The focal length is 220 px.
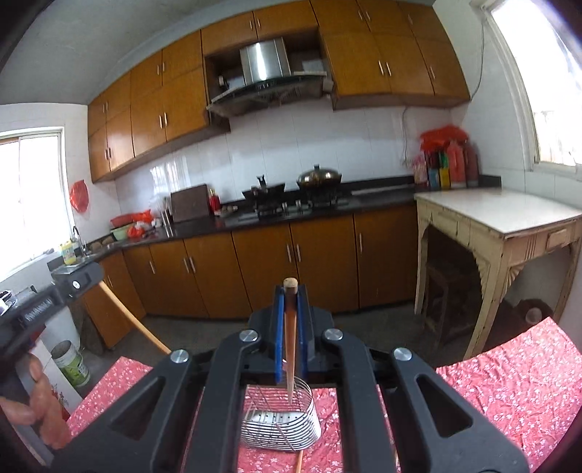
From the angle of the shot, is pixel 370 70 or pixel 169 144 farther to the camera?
pixel 169 144

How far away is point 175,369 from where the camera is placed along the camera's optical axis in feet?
0.181

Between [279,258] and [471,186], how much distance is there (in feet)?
4.939

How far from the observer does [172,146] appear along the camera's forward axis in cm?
155.6

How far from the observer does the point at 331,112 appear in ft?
5.076

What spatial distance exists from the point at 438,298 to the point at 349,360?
1.402 meters

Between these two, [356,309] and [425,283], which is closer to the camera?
[425,283]

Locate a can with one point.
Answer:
[71,364]

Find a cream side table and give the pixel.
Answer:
[498,226]

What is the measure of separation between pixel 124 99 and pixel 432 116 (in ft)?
9.013

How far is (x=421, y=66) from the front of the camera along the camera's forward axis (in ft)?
3.344

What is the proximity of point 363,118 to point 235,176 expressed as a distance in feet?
3.764

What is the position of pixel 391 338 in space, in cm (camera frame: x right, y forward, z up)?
(59.0, 111.2, -59.1)

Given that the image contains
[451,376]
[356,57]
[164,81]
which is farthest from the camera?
[164,81]

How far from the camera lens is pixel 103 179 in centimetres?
169.6

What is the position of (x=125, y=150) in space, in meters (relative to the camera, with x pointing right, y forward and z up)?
(-1.451, 1.464, 0.770)

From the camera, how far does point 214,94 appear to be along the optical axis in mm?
1382

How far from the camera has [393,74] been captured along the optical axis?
1.081m

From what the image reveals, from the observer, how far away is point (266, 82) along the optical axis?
1.139 metres
